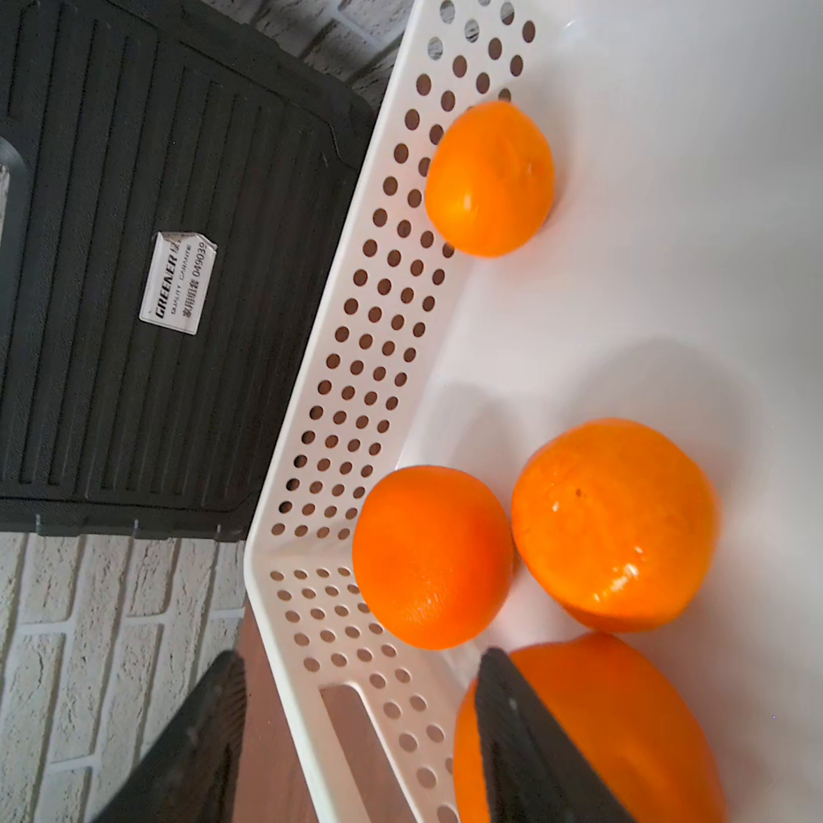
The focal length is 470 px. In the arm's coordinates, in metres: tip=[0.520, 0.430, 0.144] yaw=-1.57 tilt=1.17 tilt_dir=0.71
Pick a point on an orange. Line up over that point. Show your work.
Orange: at (490, 176)
Going straight down, the gripper lands at: (618, 645)
Gap right in the picture ≈ -0.011 m
Gap up in the picture ≈ 0.158 m
Picture right, in the arm's axes = (cos(yaw), sin(yaw)) = (cos(-1.57), sin(-1.57)) = (0.001, -1.000)
Picture up, in the arm's axes = (-sin(yaw), cos(yaw)) = (1.000, 0.001)
Move = gap right × picture right + gap up × picture up = -0.011 × (0.001, -1.000) + 0.158 × (1.000, 0.001) = (0.158, 0.011) m
Target = tip + move = (0.520, 0.430) + (0.158, 0.011) = (0.678, 0.441) m
Length of the move = √(0.158² + 0.011²) = 0.158 m
Lined up before the move (within 0.02 m)? 0.158 ≥ 0.02, so no
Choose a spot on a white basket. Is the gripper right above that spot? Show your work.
White basket: at (745, 257)
Going straight down, the gripper lands at: (618, 645)
Gap right in the picture ≈ 0.047 m
Gap up in the picture ≈ 0.110 m
Picture right, in the arm's axes = (cos(yaw), sin(yaw)) = (cos(-1.57), sin(-1.57)) = (0.001, -1.000)
Picture up, in the arm's axes = (-sin(yaw), cos(yaw)) = (1.000, 0.001)
Move = gap right × picture right + gap up × picture up = 0.047 × (0.001, -1.000) + 0.110 × (1.000, 0.001) = (0.110, -0.047) m
Target = tip + move = (0.520, 0.430) + (0.110, -0.047) = (0.630, 0.383) m
Length of the move = √(0.110² + (-0.047)²) = 0.120 m
Lined up (within 0.02 m)? 0.120 ≥ 0.02, so no
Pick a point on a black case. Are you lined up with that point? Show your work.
Black case: at (81, 420)
Going straight down, the gripper lands at: (618, 645)
Gap right in the picture ≈ -0.285 m
Gap up in the picture ≈ 0.112 m
Picture right, in the arm's axes = (cos(yaw), sin(yaw)) = (cos(-1.57), sin(-1.57)) = (0.001, -1.000)
Picture up, in the arm's axes = (-sin(yaw), cos(yaw)) = (1.000, 0.001)
Move = gap right × picture right + gap up × picture up = -0.285 × (0.001, -1.000) + 0.112 × (1.000, 0.001) = (0.112, 0.285) m
Target = tip + move = (0.520, 0.430) + (0.112, 0.285) = (0.632, 0.715) m
Length of the move = √(0.112² + 0.285²) = 0.306 m
Lined up (within 0.02 m)? 0.306 ≥ 0.02, so no
